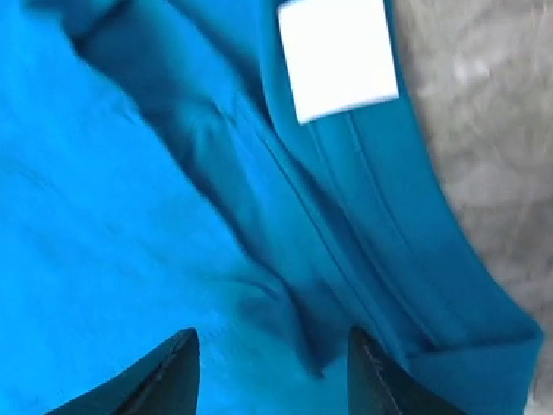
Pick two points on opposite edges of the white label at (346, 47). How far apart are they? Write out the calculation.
Physical span ≈ 2.4 cm
Edges: (285, 60), (390, 39)
Apparent span = √((390 − 285)² + (60 − 39)²) = 107 px
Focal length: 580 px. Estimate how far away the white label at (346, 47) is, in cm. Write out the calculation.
Distance from the camera = focal length × physical span ÷ apparent span = 580 × 2.4 ÷ 107 = 13.0 cm
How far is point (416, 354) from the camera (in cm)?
15.1
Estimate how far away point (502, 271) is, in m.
0.14
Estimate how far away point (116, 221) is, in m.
0.16
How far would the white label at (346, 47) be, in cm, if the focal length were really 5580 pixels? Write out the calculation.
Distance from the camera = focal length × physical span ÷ apparent span = 5580 × 2.4 ÷ 107 = 125.2 cm
